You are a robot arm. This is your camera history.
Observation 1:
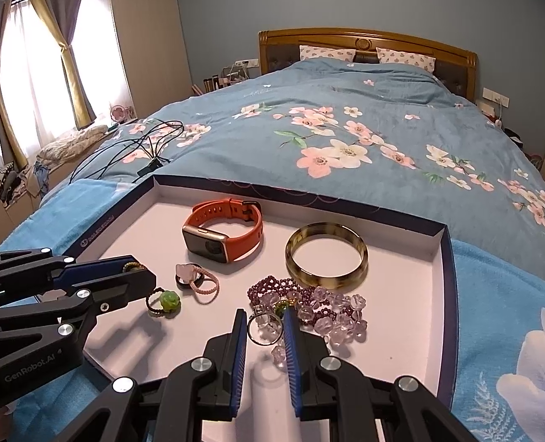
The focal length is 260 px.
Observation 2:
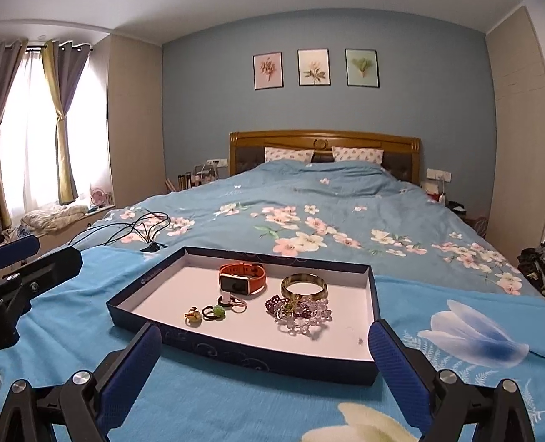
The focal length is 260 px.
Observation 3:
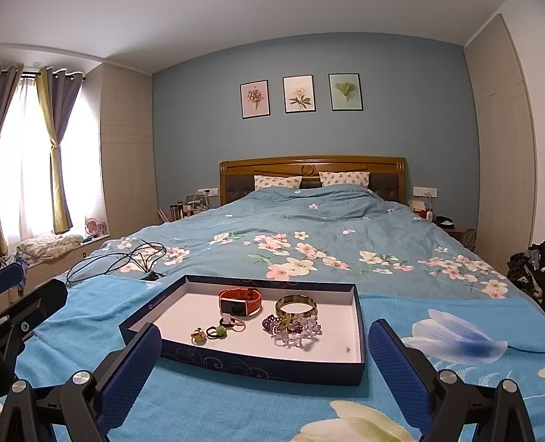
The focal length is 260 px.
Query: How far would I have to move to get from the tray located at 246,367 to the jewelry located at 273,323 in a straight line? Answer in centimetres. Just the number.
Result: 9.2
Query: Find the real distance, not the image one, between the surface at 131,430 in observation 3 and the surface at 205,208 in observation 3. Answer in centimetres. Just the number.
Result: 263.5
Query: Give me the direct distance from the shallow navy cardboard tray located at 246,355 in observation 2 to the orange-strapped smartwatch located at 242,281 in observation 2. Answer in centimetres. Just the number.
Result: 12.8
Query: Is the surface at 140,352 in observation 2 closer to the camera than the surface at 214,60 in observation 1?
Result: yes
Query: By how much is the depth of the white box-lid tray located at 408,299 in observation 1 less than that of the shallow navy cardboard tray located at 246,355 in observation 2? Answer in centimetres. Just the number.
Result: 4.5
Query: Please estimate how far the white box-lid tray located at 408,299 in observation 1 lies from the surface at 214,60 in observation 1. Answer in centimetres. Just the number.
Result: 282.7
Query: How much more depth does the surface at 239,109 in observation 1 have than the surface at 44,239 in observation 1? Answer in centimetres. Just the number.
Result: 59.6
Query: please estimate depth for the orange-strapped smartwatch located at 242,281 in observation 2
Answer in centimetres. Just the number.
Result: 32.0
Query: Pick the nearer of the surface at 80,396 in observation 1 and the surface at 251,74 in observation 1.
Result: surface at 80,396 in observation 1
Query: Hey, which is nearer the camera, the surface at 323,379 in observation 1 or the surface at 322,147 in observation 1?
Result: surface at 323,379 in observation 1
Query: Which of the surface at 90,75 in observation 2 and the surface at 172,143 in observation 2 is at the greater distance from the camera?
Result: surface at 172,143 in observation 2
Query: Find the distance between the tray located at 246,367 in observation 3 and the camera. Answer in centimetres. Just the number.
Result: 22.9
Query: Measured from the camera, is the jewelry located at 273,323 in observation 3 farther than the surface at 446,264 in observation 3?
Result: no
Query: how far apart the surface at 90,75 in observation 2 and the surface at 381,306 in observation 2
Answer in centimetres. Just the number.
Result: 316.4
